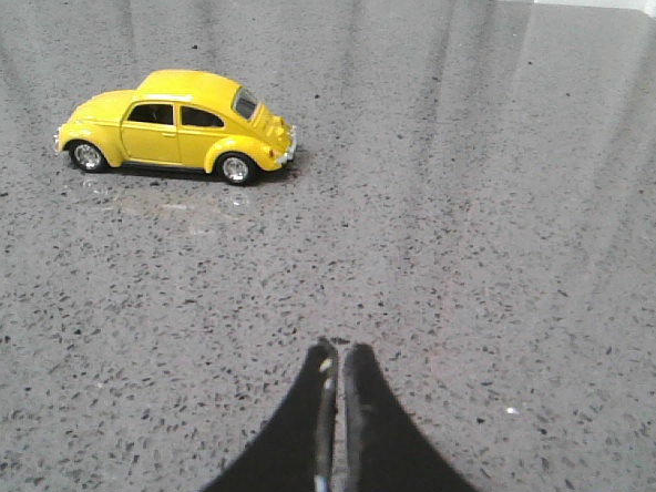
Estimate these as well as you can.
How far back from the lens is the car at column 175, row 126 (cm)? Answer in JSON.
=> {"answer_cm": 24.9}
Does the gap between the lens and pixel column 234, row 335 exceed 30 cm? Answer in JSON.
=> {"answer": false}
How far away does pixel column 34, row 296 sit from the point where this was shot (cm)? Answer in JSON.
=> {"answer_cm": 19.6}
Estimate how far from the lens pixel column 44, row 90 is. In cm, please. Answer in JSON.
=> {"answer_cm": 34.0}
the depth at pixel column 528, row 420 (cm)? Answer in JSON.
=> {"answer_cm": 16.3}
Now find how far the car at column 175, row 126 is from pixel column 581, row 346. In cm, please. Answer in JSON.
=> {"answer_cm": 19.0}
